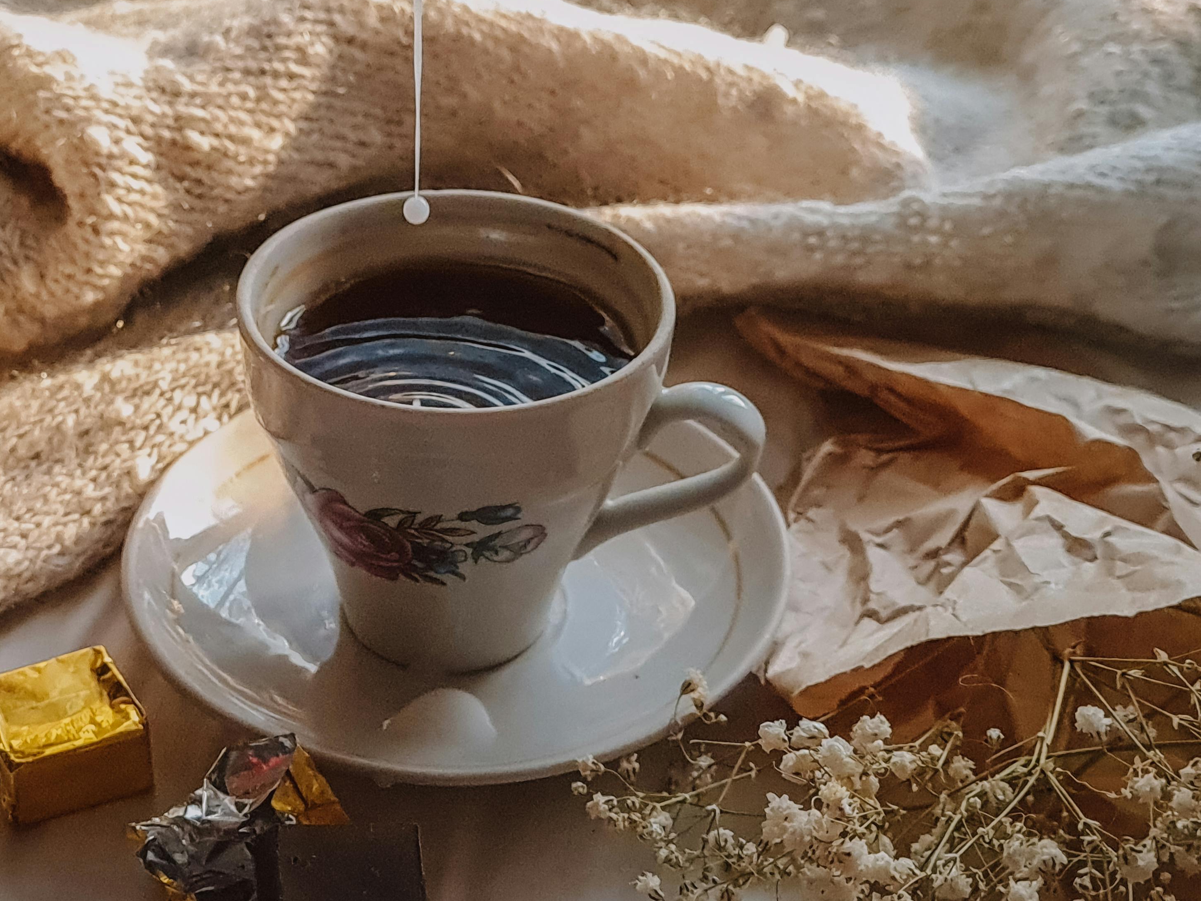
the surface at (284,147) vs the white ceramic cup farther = The surface at (284,147).
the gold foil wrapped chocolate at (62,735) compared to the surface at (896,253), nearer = The gold foil wrapped chocolate at (62,735).
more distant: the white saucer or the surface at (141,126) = The surface at (141,126).
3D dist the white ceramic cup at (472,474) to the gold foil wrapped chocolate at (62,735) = 0.096 metres.
